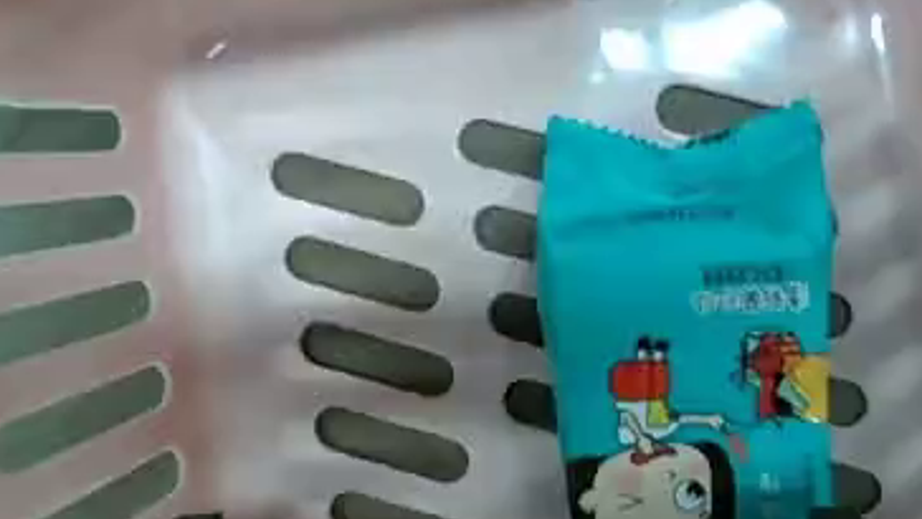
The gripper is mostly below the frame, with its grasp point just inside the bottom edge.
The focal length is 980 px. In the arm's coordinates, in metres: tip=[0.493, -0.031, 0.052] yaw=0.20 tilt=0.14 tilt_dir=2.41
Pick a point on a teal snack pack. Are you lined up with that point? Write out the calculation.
Teal snack pack: pixel (690, 421)
Going straight down, the gripper lands at: (560, 436)
Offset right in the image ≈ 0.026 m
Offset up in the image ≈ 0.012 m
Image right, in the arm's axes = (cos(yaw), sin(yaw)) = (cos(0.20), sin(0.20)) = (0.980, 0.199)
Image up, in the arm's axes = (-sin(yaw), cos(yaw)) = (-0.199, 0.980)
Move = offset right × image right + offset up × image up = 0.026 × (0.980, 0.199) + 0.012 × (-0.199, 0.980) = (0.023, 0.017) m
New position = tip + move = (0.493, -0.031) + (0.023, 0.017) = (0.516, -0.014) m
Length of the move = √(0.023² + 0.017²) = 0.029 m
Lined up (within 0.02 m)? 0.029 ≥ 0.02, so no
